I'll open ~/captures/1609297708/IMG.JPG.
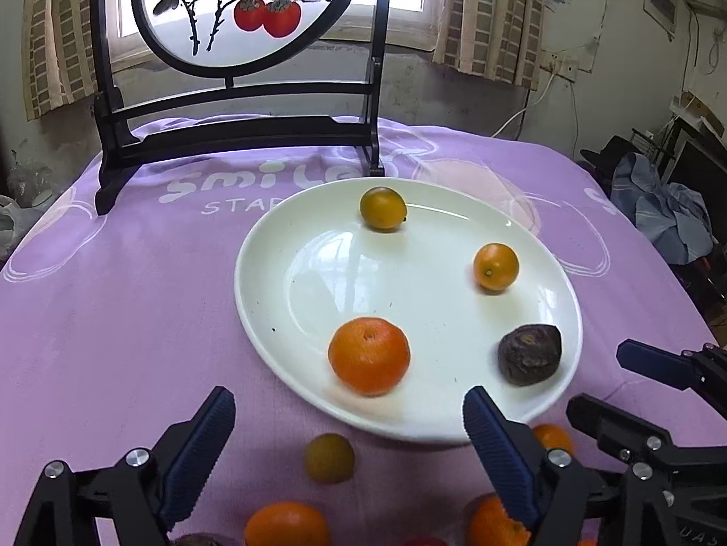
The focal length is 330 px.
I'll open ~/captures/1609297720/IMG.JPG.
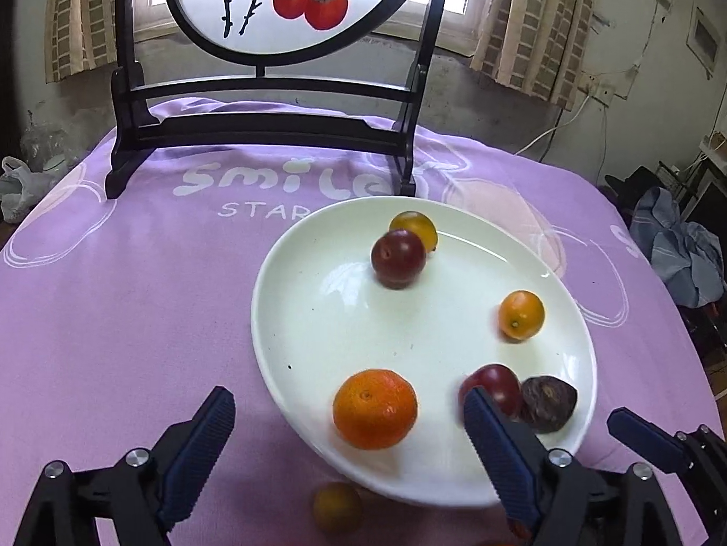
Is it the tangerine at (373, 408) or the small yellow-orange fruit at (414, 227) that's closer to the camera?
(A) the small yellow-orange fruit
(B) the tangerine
B

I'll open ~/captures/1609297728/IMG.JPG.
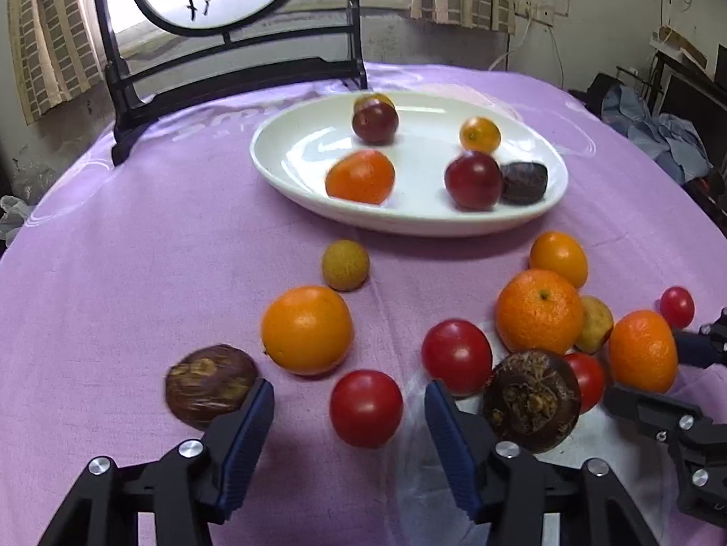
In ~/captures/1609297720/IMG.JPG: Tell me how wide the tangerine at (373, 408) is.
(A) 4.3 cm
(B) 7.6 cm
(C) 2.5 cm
A

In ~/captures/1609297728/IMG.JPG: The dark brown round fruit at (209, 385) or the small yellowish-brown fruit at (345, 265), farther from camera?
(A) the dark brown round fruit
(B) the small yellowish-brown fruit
B

